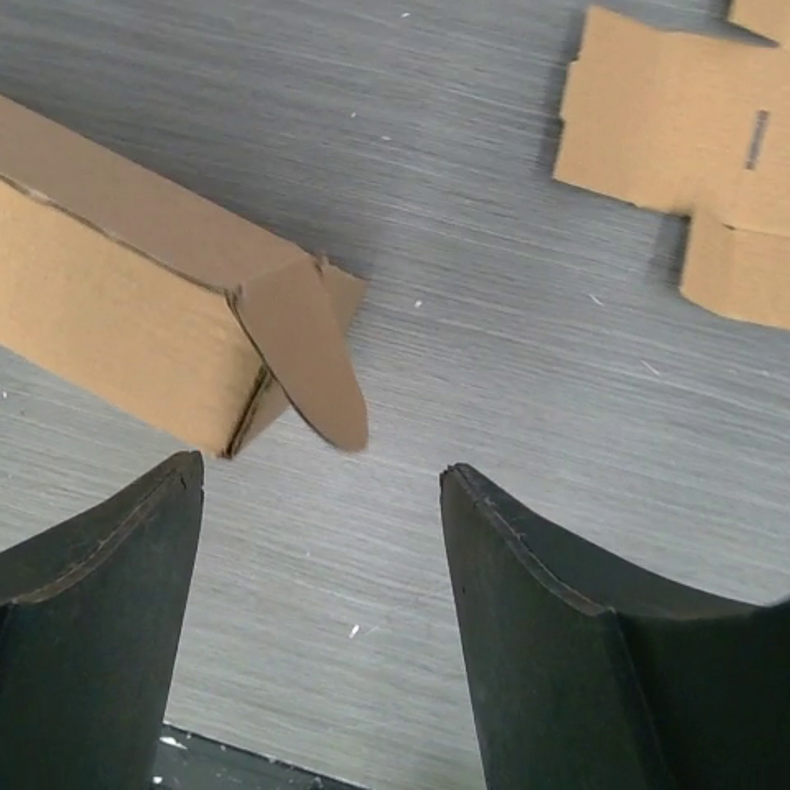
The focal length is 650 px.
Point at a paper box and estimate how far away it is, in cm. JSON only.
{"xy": [711, 130], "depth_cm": 33.0}
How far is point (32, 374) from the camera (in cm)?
38.1
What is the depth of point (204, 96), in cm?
35.3
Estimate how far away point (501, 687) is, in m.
0.098
